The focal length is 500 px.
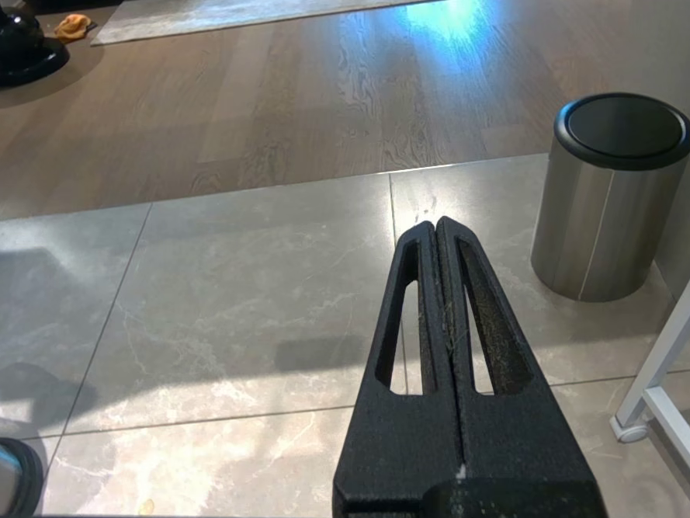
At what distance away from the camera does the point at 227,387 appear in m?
0.878

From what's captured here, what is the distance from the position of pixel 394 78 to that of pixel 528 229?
2.315 feet

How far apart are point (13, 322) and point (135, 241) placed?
277 millimetres

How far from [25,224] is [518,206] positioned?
1.168 m

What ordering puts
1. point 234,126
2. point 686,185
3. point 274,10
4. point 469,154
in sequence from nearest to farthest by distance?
1. point 686,185
2. point 469,154
3. point 234,126
4. point 274,10

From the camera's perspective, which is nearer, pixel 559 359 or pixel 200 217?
pixel 559 359

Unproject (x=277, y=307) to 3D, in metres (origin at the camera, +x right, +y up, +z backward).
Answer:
(-0.128, -0.094, -0.972)

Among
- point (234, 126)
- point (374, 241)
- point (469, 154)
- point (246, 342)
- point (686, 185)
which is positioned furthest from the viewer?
point (234, 126)

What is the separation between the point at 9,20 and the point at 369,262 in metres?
1.561

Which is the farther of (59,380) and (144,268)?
(144,268)

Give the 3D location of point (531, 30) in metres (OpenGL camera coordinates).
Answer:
(0.597, 0.732, -1.532)

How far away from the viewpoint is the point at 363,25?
1.715m

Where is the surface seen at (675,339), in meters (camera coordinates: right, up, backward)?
(0.367, -0.090, -0.513)

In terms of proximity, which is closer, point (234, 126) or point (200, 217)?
point (200, 217)

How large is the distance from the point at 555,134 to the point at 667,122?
167mm

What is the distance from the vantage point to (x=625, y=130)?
2.324 ft

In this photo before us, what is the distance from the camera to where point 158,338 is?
973 millimetres

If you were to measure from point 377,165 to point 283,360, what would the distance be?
54.5 centimetres

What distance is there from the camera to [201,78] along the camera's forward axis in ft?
5.348

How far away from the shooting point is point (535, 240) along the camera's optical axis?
90.8 cm

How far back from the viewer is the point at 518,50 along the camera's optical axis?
146.6 centimetres

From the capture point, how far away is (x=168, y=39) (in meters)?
1.870

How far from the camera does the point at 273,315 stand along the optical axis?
0.959 metres
